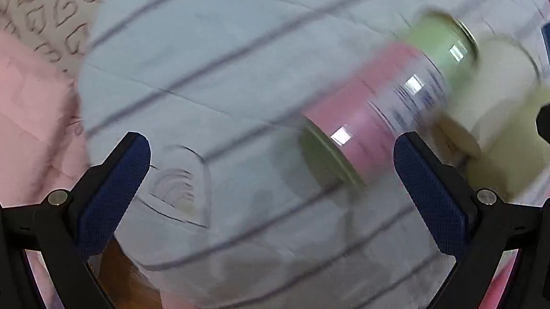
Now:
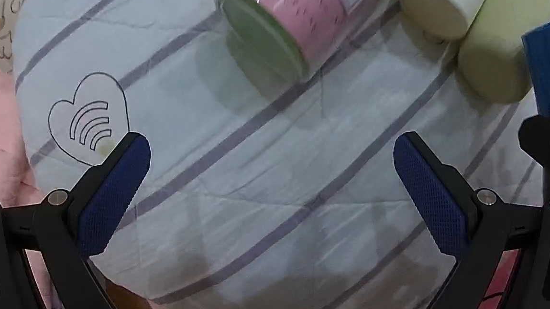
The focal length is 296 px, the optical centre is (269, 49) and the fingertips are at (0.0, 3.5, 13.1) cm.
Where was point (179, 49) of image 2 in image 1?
[258, 138]
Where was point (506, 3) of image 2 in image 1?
[521, 134]
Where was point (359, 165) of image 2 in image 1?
[383, 230]
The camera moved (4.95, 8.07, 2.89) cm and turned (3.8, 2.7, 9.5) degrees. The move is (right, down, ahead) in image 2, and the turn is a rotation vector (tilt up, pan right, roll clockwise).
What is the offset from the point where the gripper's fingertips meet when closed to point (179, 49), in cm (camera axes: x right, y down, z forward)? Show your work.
Match in image 1: (258, 138)
Lens distortion: small
Without the rotation = (258, 138) rotated by (-3.8, -2.7, -9.5) degrees = (261, 162)
Shift in y = 162 − 49 = 113 px
Pixels from centre = 162 − 49 = 113 px
Depth = (focal length × move down − pixels from centre × move ahead) ÷ shift = (296 × 8.07 − 113 × 2.89) ÷ 113 = (2388.72 − 326.57) ÷ 113 = 2062.15 ÷ 113 = 18.2 cm
Right of the camera ≈ -5.7 cm
Down from the camera ≈ 0.0 cm
From the fingertips = (right, down, depth) − fingertips = (-5.7, 0.0, 18.2) − (0.0, 3.5, 13.1) = (-5.7, -3.5, 5.1) cm
Is that point where the fingertips would close? no
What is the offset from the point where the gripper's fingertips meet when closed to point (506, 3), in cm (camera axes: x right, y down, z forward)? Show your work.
Match in image 1: (521, 134)
Lens distortion: too large to triangulate
Depth by eye ≈ 14.5 cm
Right of the camera ≈ 15.4 cm
Down from the camera ≈ -3.0 cm
From the fingertips = (right, down, depth) − fingertips = (15.4, -3.0, 14.5) − (0.0, 3.5, 13.1) = (15.4, -6.5, 1.4) cm
Is that point where the fingertips would close? no
